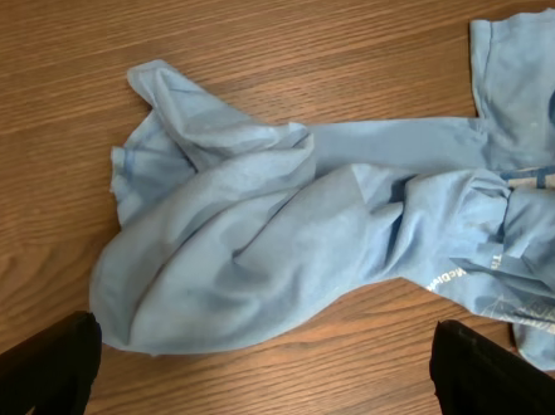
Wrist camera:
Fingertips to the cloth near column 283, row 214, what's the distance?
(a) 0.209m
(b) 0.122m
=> a
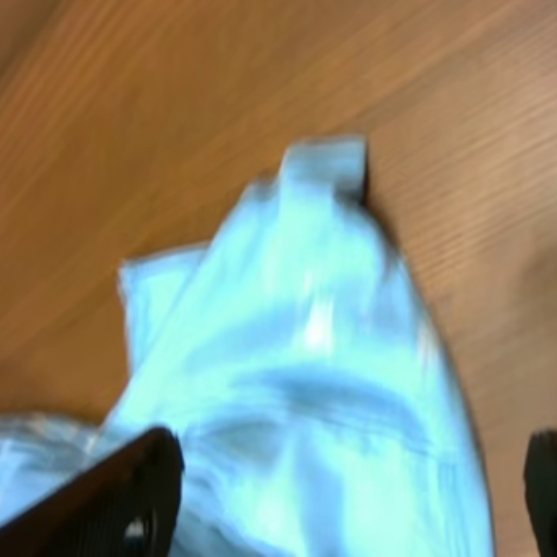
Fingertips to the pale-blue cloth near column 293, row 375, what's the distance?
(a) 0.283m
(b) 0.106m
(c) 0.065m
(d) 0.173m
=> d
